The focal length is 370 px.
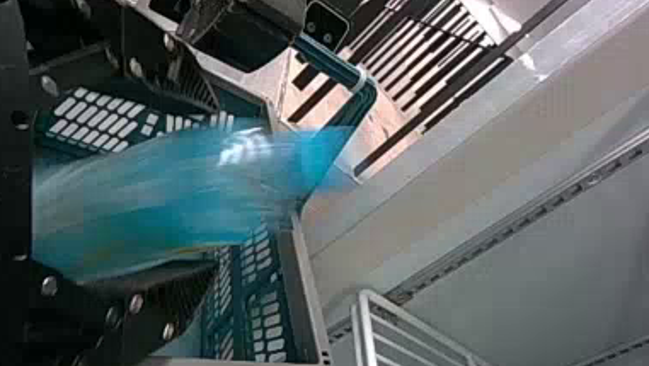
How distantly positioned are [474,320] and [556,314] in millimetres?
85

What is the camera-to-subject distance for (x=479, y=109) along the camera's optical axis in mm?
246

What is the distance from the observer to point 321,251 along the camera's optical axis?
0.29 metres

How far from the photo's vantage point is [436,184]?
0.26m

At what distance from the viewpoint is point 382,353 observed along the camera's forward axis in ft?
0.91

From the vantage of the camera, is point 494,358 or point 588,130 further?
point 494,358

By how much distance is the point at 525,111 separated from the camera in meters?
0.23

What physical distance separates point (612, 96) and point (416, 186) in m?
0.13

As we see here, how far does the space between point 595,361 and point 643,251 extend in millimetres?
189

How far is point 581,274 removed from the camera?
319mm

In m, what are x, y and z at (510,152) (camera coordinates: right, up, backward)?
(0.125, 0.021, -0.242)

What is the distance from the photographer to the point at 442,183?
25.7cm

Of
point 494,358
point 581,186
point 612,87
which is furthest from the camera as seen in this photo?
point 494,358

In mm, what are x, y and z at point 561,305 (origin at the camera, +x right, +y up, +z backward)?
(229, -119, -345)

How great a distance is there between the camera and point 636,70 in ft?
0.68

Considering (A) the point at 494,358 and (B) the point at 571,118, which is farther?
(A) the point at 494,358

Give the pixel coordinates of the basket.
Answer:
(309, 295)
